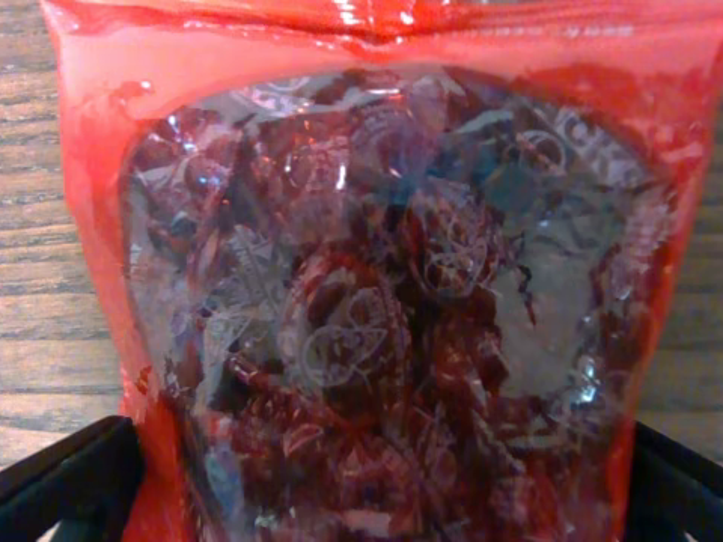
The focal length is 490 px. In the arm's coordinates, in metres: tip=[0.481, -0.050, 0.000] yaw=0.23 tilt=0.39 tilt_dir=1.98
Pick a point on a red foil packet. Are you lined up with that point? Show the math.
Red foil packet: at (386, 179)
Spot straight below the gripper: (364, 444)
Error right in the picture ≈ 0.005 m
Error up in the picture ≈ 0.048 m
Picture right, in the arm's axes = (cos(yaw), sin(yaw)) = (cos(0.23), sin(0.23)) = (0.974, 0.228)
Picture up, in the arm's axes = (-sin(yaw), cos(yaw)) = (-0.228, 0.974)
Move = error right · picture right + error up · picture up = 0.005 · (0.974, 0.228) + 0.048 · (-0.228, 0.974) = (-0.006, 0.048) m
Goal = tip + move = (0.481, -0.050) + (-0.006, 0.048) = (0.475, -0.002) m
Length of the move = √((-0.006)² + 0.048²) = 0.048 m
Lined up (within 0.02 m)? 0.048 ≥ 0.02, so no
